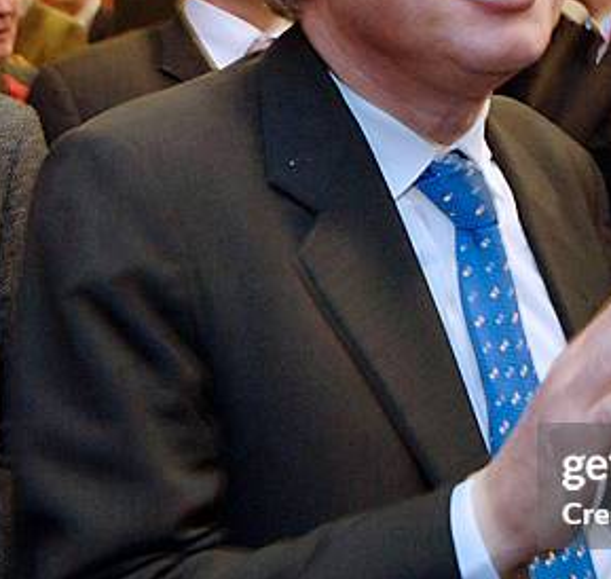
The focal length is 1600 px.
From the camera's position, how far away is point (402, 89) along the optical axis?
1.44 m

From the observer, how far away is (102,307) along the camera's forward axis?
125cm

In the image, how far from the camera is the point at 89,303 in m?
1.25

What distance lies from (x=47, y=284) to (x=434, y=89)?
39cm

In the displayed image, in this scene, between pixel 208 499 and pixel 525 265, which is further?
pixel 525 265

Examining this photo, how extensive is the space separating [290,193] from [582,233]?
401 millimetres

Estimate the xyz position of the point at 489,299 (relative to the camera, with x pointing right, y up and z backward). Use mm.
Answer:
(162, -8, -1405)

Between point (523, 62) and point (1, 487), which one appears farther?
point (1, 487)

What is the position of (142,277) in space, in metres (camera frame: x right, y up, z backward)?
(-0.13, 0.01, -1.25)

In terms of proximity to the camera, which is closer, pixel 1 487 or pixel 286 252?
pixel 286 252

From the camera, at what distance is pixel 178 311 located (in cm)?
126

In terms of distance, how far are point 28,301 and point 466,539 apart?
0.42 m

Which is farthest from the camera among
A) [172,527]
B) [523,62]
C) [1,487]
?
[1,487]

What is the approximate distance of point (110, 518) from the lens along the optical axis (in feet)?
3.95

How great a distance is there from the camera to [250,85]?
1447 mm

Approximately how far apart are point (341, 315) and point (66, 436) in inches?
9.4

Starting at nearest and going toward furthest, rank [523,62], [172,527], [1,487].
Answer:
[172,527] < [523,62] < [1,487]

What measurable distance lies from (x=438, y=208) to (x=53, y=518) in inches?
17.9

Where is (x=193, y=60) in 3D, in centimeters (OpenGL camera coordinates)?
(-24, 49, -342)

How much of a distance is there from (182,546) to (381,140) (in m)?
0.42

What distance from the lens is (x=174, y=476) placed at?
3.99 ft

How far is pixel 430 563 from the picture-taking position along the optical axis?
1.14 metres

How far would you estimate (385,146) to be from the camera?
1428mm
